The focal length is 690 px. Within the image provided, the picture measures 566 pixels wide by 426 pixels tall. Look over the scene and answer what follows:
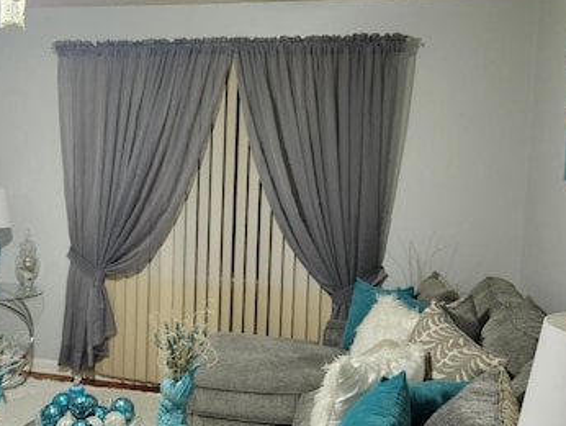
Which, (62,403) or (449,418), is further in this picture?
(62,403)

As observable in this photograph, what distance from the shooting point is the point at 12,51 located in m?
4.54

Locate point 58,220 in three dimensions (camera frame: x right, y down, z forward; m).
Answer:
(-1.55, 0.05, 4.60)

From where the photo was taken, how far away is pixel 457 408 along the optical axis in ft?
5.98

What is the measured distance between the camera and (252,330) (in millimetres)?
4399

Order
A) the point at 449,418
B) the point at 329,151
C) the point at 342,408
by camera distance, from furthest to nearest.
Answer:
1. the point at 329,151
2. the point at 342,408
3. the point at 449,418

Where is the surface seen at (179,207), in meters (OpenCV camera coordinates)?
(-0.67, -0.04, 4.41)

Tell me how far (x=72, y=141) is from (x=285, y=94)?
4.74ft

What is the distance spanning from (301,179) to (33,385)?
7.18ft

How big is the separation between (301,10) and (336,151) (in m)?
0.89

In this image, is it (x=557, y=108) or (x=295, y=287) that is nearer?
(x=557, y=108)

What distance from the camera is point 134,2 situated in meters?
4.30

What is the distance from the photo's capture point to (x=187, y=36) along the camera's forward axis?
4360 millimetres

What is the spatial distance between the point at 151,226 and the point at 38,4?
1624 mm

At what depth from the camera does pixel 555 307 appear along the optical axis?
10.7 feet

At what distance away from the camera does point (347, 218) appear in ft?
13.8

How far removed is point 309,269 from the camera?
4.28 meters

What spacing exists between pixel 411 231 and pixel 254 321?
1.12 meters

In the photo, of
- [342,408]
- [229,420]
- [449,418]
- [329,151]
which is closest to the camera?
[449,418]

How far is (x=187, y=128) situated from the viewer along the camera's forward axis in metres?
4.31

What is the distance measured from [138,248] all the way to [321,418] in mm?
2382

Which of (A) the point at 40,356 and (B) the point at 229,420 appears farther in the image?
(A) the point at 40,356

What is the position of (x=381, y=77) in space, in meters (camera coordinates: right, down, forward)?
(0.57, -0.79, 4.14)
